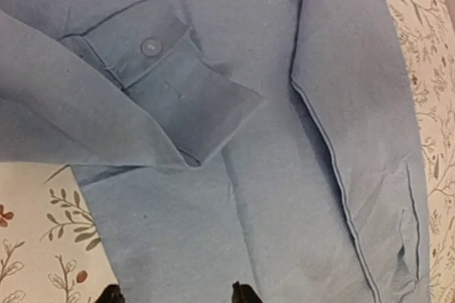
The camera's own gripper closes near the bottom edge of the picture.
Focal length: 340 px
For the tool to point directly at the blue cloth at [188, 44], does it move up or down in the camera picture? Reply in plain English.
Should be up.
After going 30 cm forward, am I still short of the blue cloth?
No.
